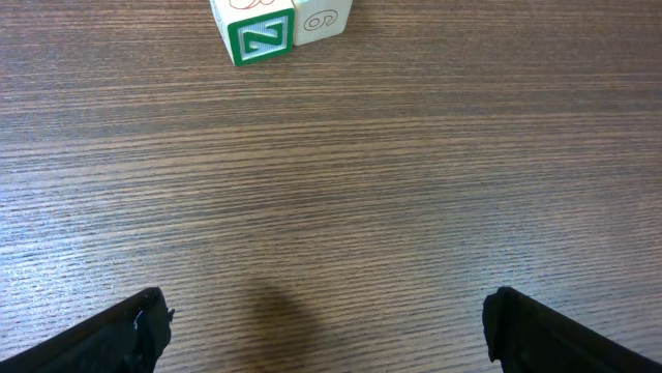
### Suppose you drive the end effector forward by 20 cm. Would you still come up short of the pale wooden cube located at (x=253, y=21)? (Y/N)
N.

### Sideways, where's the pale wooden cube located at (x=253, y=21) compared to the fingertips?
3.2 cm to the left or so.

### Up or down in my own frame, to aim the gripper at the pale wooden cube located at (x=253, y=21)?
Go up.

